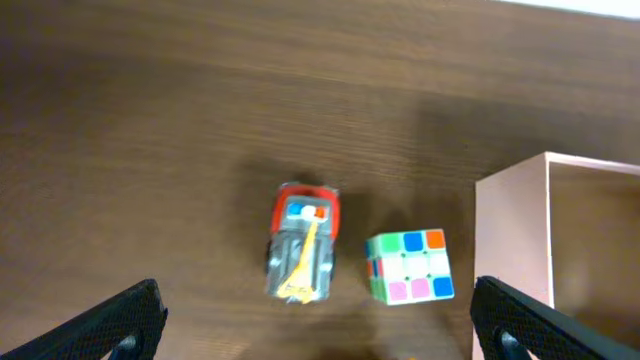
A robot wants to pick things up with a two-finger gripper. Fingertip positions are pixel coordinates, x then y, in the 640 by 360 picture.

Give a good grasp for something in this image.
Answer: [[394, 222], [401, 313]]

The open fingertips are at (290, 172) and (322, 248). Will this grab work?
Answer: No

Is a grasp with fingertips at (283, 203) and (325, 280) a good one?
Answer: No

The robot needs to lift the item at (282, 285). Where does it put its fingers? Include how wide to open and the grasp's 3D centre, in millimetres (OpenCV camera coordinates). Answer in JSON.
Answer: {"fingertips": [[259, 237], [346, 243]], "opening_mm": 75, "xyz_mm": [-15, 51, 279]}

